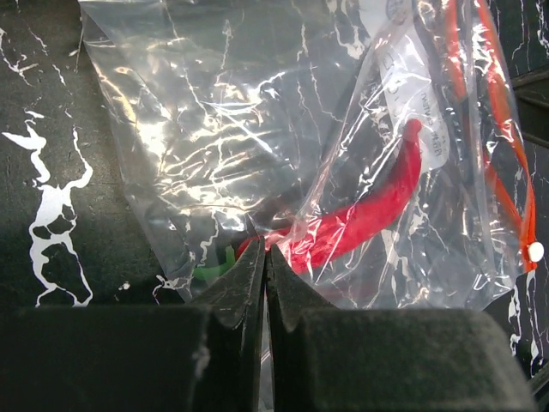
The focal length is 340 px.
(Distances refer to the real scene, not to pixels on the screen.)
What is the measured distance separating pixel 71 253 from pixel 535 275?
40.6 cm

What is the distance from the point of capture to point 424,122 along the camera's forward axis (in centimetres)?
23.0

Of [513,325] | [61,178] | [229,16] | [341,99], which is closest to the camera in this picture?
[61,178]

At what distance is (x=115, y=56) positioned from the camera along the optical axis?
146 millimetres

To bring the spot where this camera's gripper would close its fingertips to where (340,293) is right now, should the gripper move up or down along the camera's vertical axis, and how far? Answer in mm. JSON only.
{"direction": "down", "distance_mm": 31}

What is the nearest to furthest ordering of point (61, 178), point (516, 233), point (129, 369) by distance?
point (129, 369) < point (61, 178) < point (516, 233)

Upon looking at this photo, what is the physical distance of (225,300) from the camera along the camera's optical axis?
0.272 ft

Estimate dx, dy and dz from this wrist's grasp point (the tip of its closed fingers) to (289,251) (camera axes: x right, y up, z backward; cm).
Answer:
(1.2, -0.3, -1.7)

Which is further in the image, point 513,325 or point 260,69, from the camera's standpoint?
point 513,325

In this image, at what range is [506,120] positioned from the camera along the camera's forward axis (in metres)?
0.236

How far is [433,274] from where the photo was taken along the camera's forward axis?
0.774 feet

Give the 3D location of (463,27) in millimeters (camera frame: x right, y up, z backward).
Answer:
(137, 127, -233)

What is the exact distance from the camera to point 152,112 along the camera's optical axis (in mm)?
153

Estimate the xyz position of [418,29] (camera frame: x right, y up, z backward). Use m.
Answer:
(0.106, 0.126, -0.235)

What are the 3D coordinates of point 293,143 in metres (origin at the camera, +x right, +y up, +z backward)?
(0.015, 0.037, -0.192)

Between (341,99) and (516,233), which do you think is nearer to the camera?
(341,99)

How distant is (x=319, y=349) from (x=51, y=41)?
16.0cm

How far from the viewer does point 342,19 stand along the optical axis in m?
0.214

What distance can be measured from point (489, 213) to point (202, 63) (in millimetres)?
225

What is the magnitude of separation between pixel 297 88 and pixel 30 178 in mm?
139

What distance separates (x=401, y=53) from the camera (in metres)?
0.229

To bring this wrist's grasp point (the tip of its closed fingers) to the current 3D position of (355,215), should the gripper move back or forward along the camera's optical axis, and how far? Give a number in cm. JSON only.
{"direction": "forward", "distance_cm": 4.4}

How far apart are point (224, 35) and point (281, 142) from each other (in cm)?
6.2

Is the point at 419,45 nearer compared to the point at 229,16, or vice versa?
the point at 229,16

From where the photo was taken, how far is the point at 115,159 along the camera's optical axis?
0.145 m

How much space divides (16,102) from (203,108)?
7.6 cm

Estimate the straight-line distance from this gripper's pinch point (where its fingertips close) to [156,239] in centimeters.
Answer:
4.9
